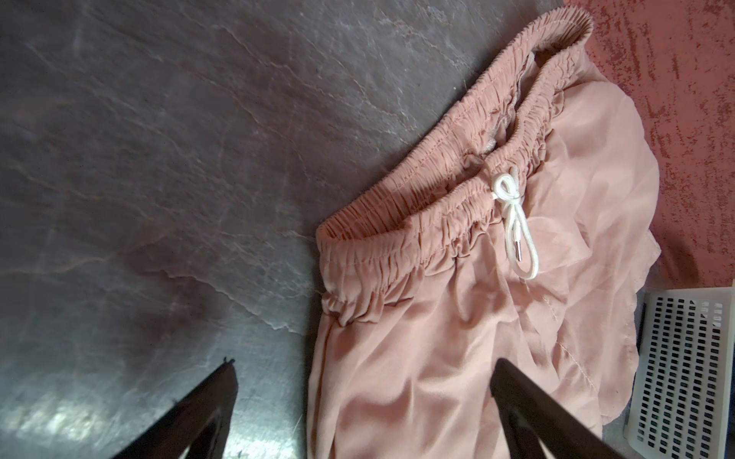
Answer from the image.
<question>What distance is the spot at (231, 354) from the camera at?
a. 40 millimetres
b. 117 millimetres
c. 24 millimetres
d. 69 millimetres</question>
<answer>b</answer>
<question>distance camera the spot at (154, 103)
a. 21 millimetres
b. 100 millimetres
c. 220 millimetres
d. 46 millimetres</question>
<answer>b</answer>
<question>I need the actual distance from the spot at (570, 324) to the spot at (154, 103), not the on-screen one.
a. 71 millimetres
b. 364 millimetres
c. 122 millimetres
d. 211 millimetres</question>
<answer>b</answer>
